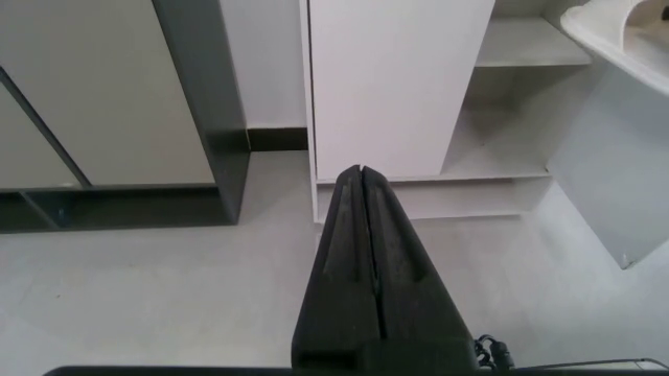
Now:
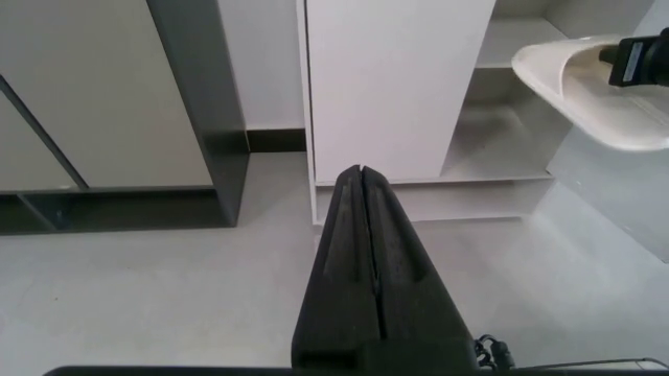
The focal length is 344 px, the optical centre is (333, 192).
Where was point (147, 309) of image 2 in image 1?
[150, 306]
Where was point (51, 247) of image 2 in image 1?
[53, 244]
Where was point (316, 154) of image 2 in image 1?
[317, 152]
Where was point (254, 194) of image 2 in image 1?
[255, 193]
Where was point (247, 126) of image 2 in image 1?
[248, 125]
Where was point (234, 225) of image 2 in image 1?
[235, 223]
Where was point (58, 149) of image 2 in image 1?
[61, 147]
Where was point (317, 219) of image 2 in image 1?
[318, 217]
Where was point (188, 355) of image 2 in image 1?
[191, 352]
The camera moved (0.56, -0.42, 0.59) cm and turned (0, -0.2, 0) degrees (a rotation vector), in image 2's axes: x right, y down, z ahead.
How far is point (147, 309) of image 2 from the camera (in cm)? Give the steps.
Match in image 1: (150, 306)
Lens distortion: small
Corrected for the turn = (150, 306) rotated by (0, 0.2, 0) degrees = (152, 306)
Parallax in x = 152 − 147 = 5 px, too small to triangulate
Estimated depth ≈ 70.6 cm
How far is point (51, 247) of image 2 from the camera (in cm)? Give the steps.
Match in image 1: (53, 244)
Lens distortion: small
Corrected for the turn = (53, 244) rotated by (0, 0.2, 0) degrees = (55, 244)
Parallax in x = 55 − 51 = 4 px, too small to triangulate
Estimated depth ≈ 80.2 cm
